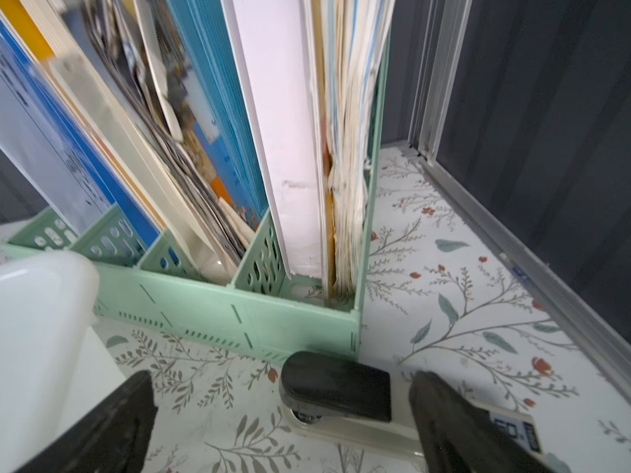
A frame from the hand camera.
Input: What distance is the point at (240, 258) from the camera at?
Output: Approx. 226 millimeters
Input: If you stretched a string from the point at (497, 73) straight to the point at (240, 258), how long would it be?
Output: Approx. 372 millimeters
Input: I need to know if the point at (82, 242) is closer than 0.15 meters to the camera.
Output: No
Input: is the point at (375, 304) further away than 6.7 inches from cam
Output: Yes
